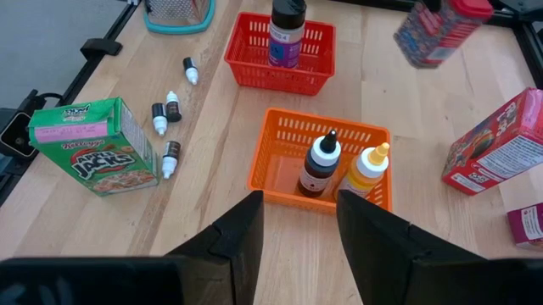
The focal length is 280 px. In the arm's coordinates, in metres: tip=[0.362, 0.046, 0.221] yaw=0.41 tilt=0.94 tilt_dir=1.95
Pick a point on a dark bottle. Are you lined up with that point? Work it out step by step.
Dark bottle: pixel (321, 163)
Where the gripper would land if it went straight down: (275, 284)
Offset right in the picture ~ 0.041 m
Offset up in the picture ~ 0.094 m
Picture right, in the arm's axes = (cos(yaw), sin(yaw)) = (cos(0.41), sin(0.41)) = (0.917, 0.399)
Picture up, in the arm's axes = (-sin(yaw), cos(yaw)) = (-0.399, 0.917)
Move = offset right * picture right + offset up * picture up = 0.041 * (0.917, 0.399) + 0.094 * (-0.399, 0.917) = (0.000, 0.103) m
New position = tip + move = (0.362, 0.046) + (0.000, 0.103) = (0.362, 0.149) m
Length of the move = sqrt(0.000**2 + 0.103**2) = 0.103 m
Lined up (within 0.02 m)? 0.103 >= 0.02, so no
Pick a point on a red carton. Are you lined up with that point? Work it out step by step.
Red carton: pixel (498, 149)
Where the gripper would land if it went straight down: (275, 284)
Offset right in the picture ~ 0.230 m
Offset up in the picture ~ 0.116 m
Picture right, in the arm's axes = (cos(yaw), sin(yaw)) = (cos(0.41), sin(0.41)) = (0.917, 0.399)
Picture up, in the arm's axes = (-sin(yaw), cos(yaw)) = (-0.399, 0.917)
Move = offset right * picture right + offset up * picture up = 0.230 * (0.917, 0.399) + 0.116 * (-0.399, 0.917) = (0.165, 0.198) m
New position = tip + move = (0.362, 0.046) + (0.165, 0.198) = (0.527, 0.244) m
Length of the move = sqrt(0.165**2 + 0.198**2) = 0.258 m
Lined up (within 0.02 m)? 0.258 >= 0.02, so no
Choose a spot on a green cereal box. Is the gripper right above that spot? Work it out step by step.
Green cereal box: pixel (87, 135)
Where the gripper would land if it went straight down: (275, 284)
Offset right in the picture ~ -0.167 m
Offset up in the picture ~ 0.098 m
Picture right, in the arm's axes = (cos(yaw), sin(yaw)) = (cos(0.41), sin(0.41)) = (0.917, 0.399)
Picture up, in the arm's axes = (-sin(yaw), cos(yaw)) = (-0.399, 0.917)
Move = offset right * picture right + offset up * picture up = -0.167 * (0.917, 0.399) + 0.098 * (-0.399, 0.917) = (-0.192, 0.023) m
New position = tip + move = (0.362, 0.046) + (-0.192, 0.023) = (0.170, 0.069) m
Length of the move = sqrt((-0.192)**2 + 0.023**2) = 0.193 m
Lined up (within 0.02 m)? 0.193 >= 0.02, so no
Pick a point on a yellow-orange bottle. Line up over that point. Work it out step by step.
Yellow-orange bottle: pixel (368, 166)
Where the gripper would land if it went straight down: (275, 284)
Offset right in the picture ~ 0.084 m
Offset up in the picture ~ 0.089 m
Picture right, in the arm's axes = (cos(yaw), sin(yaw)) = (cos(0.41), sin(0.41)) = (0.917, 0.399)
Picture up, in the arm's axes = (-sin(yaw), cos(yaw)) = (-0.399, 0.917)
Move = offset right * picture right + offset up * picture up = 0.084 * (0.917, 0.399) + 0.089 * (-0.399, 0.917) = (0.042, 0.115) m
New position = tip + move = (0.362, 0.046) + (0.042, 0.115) = (0.404, 0.161) m
Length of the move = sqrt(0.042**2 + 0.115**2) = 0.122 m
Lined up already (within 0.02 m)? 0.122 >= 0.02, so no
